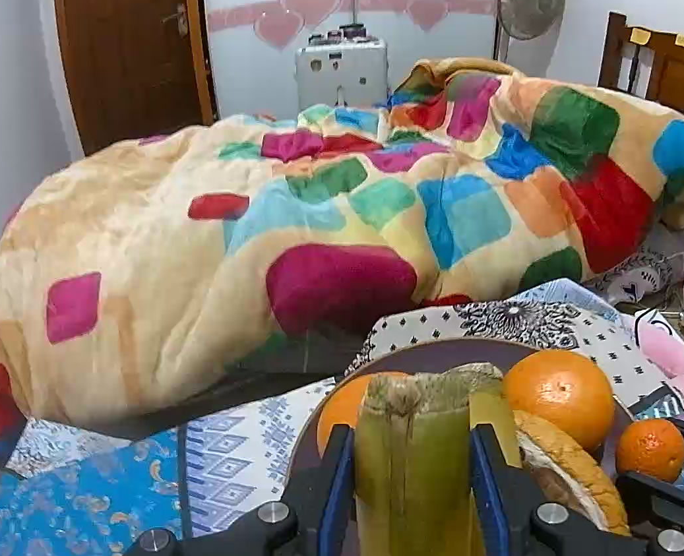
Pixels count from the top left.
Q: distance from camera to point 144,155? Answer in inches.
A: ~29.6 in.
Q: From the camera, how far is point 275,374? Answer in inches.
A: ~16.8 in.
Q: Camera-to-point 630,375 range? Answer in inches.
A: ~8.5 in.
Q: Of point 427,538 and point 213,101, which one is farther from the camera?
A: Point 213,101.
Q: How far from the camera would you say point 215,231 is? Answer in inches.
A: ~19.1 in.
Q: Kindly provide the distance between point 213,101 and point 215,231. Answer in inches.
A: ~61.7 in.
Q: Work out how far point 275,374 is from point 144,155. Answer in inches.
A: ~23.6 in.
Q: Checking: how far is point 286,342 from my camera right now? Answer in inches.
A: ~15.9 in.
